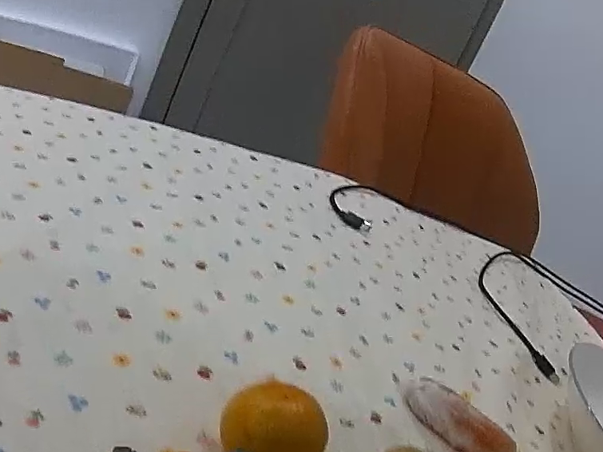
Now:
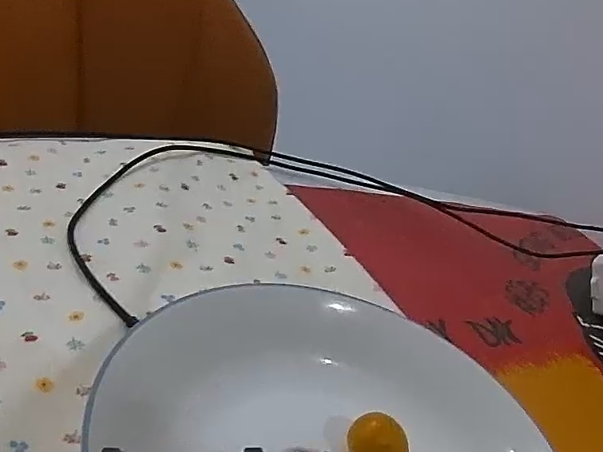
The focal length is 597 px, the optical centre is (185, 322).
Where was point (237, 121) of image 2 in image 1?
[509, 243]
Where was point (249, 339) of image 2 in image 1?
[600, 379]
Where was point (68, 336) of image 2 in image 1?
[509, 352]
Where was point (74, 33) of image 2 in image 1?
[424, 140]
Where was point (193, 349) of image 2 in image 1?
[585, 374]
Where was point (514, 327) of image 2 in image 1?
out of view
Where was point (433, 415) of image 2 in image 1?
out of view
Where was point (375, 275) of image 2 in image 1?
out of view
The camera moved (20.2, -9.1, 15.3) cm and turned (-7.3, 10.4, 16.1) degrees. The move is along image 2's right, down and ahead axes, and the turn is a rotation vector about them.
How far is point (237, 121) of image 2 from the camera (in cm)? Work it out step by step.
Match in image 1: (509, 243)
Lens distortion: too large to triangulate
Depth ≈ 64.8 cm
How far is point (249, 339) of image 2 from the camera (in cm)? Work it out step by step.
Match in image 1: (600, 379)
Lens distortion: too large to triangulate
Depth ≈ 25.3 cm
